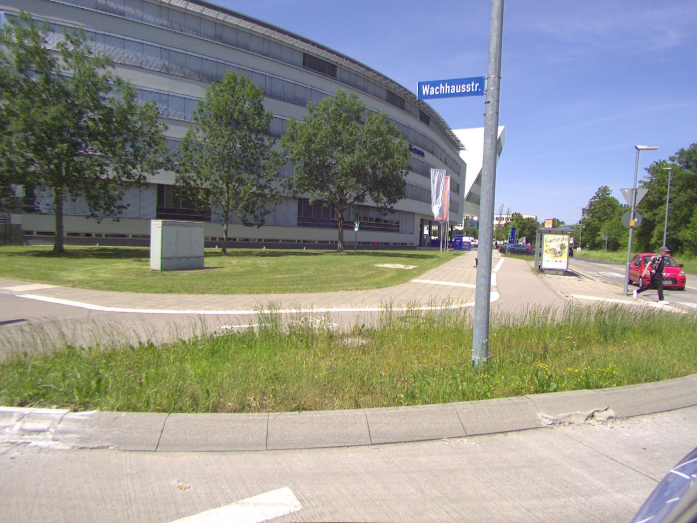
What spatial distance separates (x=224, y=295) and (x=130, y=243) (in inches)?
1029

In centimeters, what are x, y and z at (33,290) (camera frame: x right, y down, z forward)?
(-727, 65, 978)

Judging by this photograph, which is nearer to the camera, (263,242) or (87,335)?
(87,335)

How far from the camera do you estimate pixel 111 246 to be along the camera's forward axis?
1179 inches

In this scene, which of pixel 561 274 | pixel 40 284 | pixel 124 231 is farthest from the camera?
pixel 124 231

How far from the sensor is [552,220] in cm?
2789

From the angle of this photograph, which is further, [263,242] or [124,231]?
[263,242]

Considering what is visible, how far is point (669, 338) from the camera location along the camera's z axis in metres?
6.73

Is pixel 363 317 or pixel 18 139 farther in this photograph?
pixel 18 139

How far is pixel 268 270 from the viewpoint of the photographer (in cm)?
1542

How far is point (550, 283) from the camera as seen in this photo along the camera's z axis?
54.2 ft

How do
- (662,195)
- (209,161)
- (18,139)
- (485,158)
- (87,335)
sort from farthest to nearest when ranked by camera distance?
(662,195)
(209,161)
(18,139)
(87,335)
(485,158)

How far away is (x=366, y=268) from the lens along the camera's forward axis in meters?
17.4

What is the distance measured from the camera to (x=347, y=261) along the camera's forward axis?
20870 mm

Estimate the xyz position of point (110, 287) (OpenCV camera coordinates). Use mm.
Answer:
(-5755, 618, 10327)

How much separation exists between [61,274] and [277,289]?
6.86 metres

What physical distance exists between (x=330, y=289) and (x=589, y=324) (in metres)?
6.27

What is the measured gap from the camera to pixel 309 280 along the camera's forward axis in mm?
12990

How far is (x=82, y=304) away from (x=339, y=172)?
21189 millimetres

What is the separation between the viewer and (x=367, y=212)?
156 feet

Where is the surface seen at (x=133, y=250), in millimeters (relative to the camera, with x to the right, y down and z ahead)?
(-13497, -668, 26797)

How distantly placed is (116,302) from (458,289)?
9.17m

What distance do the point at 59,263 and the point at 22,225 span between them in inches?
668
